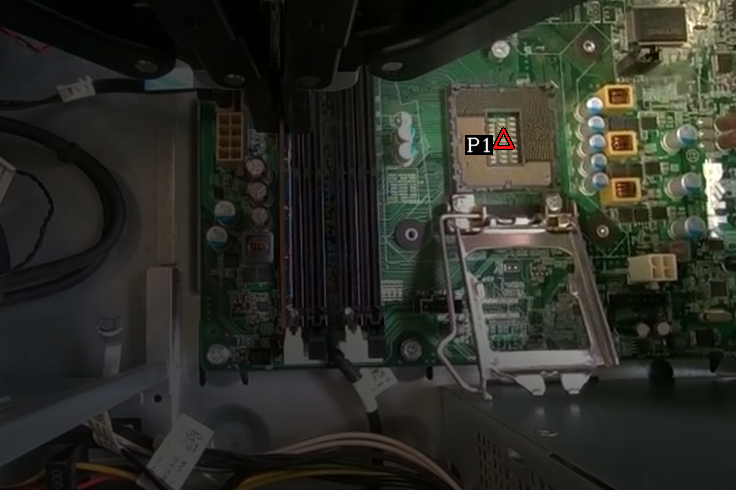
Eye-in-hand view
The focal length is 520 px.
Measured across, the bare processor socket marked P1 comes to 4 cm.
